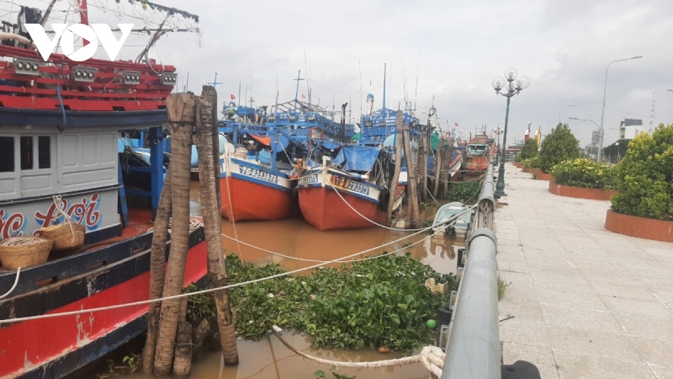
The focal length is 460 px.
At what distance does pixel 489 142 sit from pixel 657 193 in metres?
42.0

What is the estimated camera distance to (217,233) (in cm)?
546

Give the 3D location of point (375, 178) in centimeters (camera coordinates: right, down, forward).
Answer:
(158, -43, 1886)

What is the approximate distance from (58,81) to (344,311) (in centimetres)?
480

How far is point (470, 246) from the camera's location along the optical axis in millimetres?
2604

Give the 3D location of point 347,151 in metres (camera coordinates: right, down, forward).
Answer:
(0.46, -1.52, 18.75)

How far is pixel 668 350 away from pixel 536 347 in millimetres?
1412

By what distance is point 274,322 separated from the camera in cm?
728

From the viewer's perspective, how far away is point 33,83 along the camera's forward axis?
5.02 meters

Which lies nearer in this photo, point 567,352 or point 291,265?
point 567,352

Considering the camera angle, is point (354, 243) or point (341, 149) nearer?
point (354, 243)

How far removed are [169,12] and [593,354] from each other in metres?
7.82

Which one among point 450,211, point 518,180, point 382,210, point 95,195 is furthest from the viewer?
point 518,180

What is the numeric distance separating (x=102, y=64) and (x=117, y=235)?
2.29 m

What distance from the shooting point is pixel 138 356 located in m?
5.96

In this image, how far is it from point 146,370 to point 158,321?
614mm

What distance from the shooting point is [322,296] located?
25.8ft

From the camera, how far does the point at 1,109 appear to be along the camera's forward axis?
4.56 meters

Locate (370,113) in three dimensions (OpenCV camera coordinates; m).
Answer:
(1.94, -4.35, 26.47)

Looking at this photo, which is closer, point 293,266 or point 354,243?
point 293,266

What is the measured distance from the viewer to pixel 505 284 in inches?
268

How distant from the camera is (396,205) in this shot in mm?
16750

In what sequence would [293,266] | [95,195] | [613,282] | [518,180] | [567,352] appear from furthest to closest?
[518,180] → [293,266] → [613,282] → [95,195] → [567,352]
